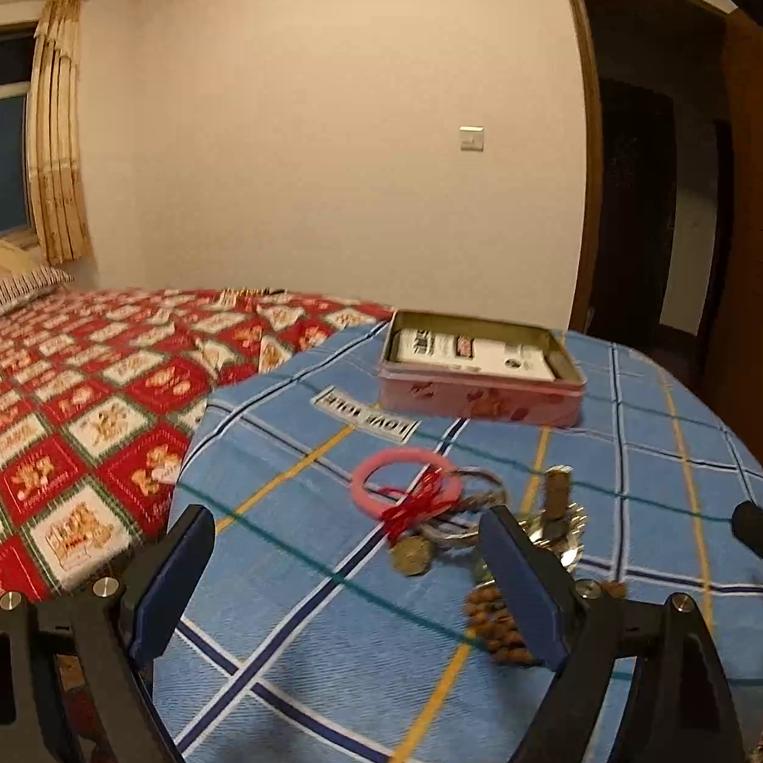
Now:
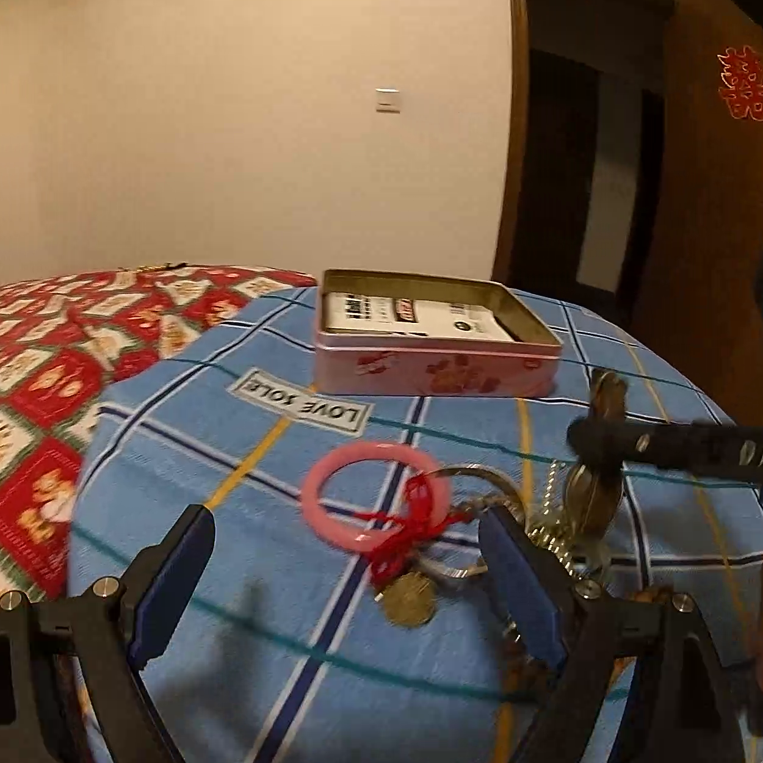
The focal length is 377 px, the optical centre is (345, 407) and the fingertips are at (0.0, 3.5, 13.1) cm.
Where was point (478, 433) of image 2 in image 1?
[500, 451]
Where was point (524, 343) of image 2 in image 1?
[549, 380]
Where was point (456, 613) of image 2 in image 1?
[444, 572]
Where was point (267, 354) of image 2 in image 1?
[343, 376]
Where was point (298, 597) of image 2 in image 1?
[333, 542]
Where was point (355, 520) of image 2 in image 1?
[387, 500]
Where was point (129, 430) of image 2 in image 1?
[231, 421]
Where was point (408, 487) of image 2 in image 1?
[424, 479]
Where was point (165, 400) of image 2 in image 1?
[260, 403]
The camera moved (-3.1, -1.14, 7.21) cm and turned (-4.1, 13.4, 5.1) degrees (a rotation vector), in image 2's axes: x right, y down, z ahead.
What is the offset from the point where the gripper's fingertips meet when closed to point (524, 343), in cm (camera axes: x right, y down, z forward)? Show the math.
In image 1: (549, 380)
Lens distortion: too large to triangulate
Depth by eye ≈ 25.5 cm
Right of the camera ≈ 13.3 cm
Down from the camera ≈ -4.8 cm
From the fingertips = (right, down, depth) - fingertips = (13.3, -4.8, 25.5) - (0.0, 3.5, 13.1) = (13.3, -8.3, 12.4) cm
Would the fingertips close on that exact spot? no
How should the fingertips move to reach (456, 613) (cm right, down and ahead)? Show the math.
In image 1: (444, 572)
Lens distortion: significant, but it mostly cancels in the depth
With the camera's turn undone = (444, 572) rotated by (4.1, -13.4, -5.1) degrees = (364, 531)
Shift in x = 364 - 456 = -92 px
Pixels from centre = 364 - 345 = 19 px
Depth = (focal length × move right - pixels from centre × move ahead) / shift = (377 × (-3.1) - 19 × 7.21) / (-92) = (-1168.7 - 136.99) / (-92) = -1305.69 / (-92) = 14.2 cm
Right of the camera ≈ 4.9 cm
Down from the camera ≈ 9.0 cm
From the fingertips = (right, down, depth) - fingertips = (4.9, 9.0, 14.2) - (0.0, 3.5, 13.1) = (4.9, 5.5, 1.1) cm
Would the fingertips close on that exact spot? no
